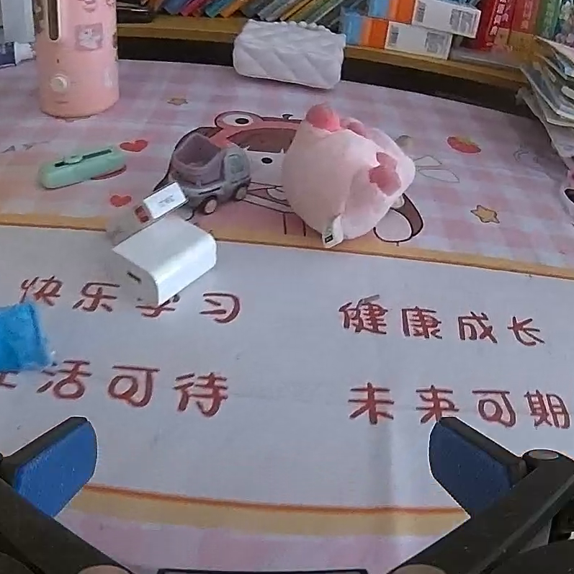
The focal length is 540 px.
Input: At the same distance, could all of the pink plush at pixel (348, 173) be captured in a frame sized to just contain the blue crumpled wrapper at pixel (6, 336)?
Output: No
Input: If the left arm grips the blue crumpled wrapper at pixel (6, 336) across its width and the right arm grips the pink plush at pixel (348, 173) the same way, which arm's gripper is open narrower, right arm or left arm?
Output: Left arm
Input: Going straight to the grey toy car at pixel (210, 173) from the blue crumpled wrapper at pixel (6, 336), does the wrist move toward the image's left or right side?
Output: Right
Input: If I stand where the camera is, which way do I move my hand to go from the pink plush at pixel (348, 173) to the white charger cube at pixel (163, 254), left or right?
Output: Left
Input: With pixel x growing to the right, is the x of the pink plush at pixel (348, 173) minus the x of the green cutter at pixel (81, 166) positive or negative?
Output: Positive
